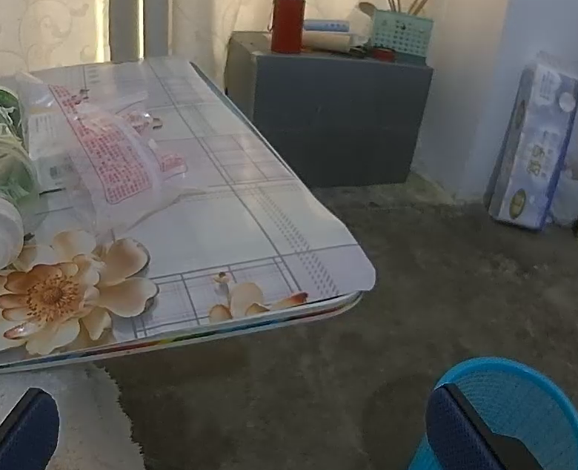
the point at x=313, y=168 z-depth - 133 cm
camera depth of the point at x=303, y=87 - 116 cm
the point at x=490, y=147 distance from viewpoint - 135 cm
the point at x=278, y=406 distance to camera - 73 cm
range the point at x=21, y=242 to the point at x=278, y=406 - 56 cm
